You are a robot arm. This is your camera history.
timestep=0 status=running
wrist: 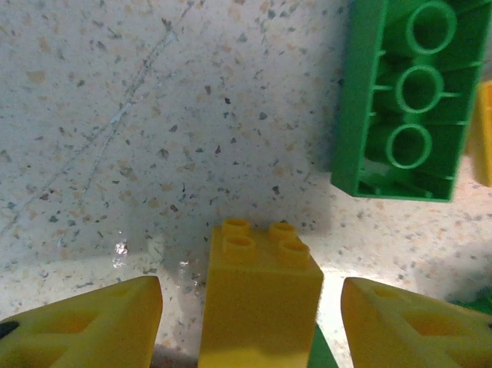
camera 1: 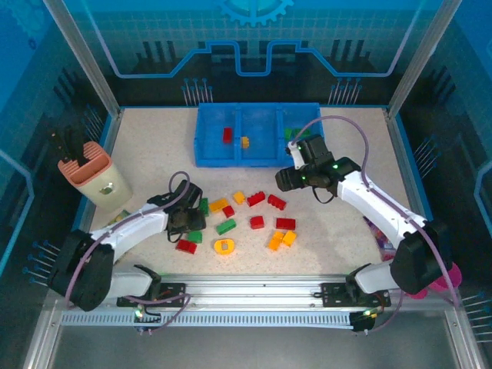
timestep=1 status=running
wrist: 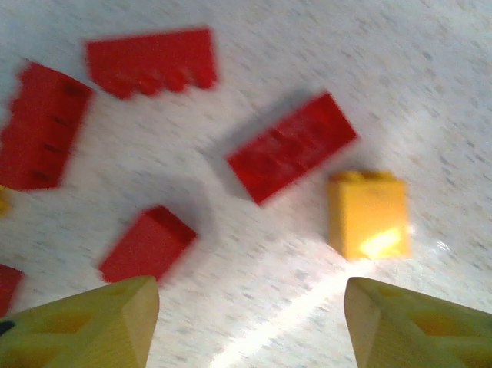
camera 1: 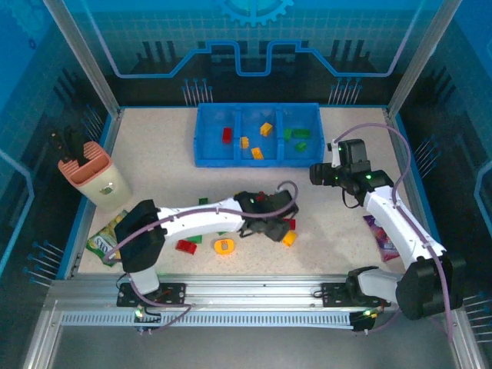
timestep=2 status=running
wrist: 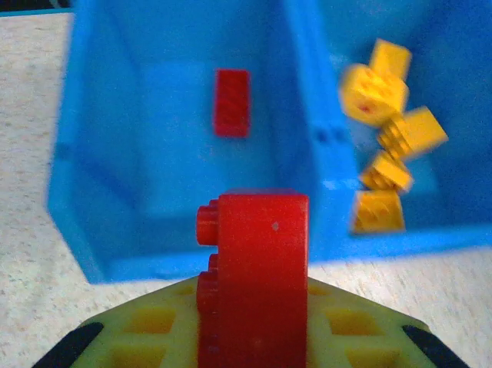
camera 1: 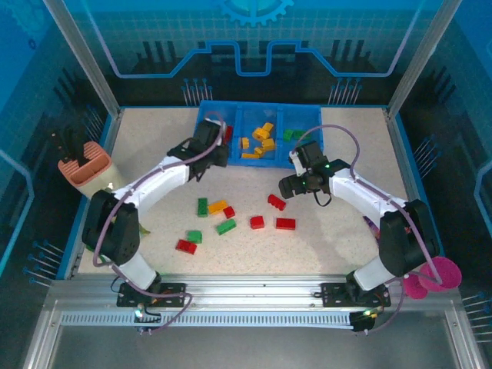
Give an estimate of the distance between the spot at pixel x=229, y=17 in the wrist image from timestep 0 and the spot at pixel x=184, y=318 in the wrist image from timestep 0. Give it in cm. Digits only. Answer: 10.8
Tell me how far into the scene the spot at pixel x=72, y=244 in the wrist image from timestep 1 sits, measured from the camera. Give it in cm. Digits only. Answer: 17.9
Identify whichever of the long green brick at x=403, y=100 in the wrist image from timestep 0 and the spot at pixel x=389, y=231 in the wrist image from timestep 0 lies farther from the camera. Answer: spot at pixel x=389, y=231 in the wrist image from timestep 0
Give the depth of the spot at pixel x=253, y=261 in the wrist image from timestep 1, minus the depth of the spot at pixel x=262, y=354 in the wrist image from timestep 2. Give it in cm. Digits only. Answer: 11.4
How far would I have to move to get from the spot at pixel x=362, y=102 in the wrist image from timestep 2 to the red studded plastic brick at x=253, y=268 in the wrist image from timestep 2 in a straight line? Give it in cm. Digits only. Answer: 25.6
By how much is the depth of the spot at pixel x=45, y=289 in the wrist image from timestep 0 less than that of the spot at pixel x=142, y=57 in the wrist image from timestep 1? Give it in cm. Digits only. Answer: 3.7
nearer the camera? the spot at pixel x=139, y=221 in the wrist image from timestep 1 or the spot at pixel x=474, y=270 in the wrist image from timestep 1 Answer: spot at pixel x=139, y=221 in the wrist image from timestep 1
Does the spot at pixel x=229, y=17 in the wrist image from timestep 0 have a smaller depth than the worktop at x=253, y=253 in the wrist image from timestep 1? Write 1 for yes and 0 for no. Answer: 1
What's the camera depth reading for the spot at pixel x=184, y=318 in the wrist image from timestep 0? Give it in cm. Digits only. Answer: 11.4
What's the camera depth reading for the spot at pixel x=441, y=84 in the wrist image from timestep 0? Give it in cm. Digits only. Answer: 8.4
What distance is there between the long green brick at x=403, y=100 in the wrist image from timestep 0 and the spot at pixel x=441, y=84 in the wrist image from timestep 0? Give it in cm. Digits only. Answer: 1.1
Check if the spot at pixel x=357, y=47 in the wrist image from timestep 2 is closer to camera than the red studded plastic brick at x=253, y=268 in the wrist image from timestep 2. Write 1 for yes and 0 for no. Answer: 0
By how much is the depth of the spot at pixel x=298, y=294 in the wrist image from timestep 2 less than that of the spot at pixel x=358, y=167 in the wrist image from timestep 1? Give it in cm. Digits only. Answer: 11.2
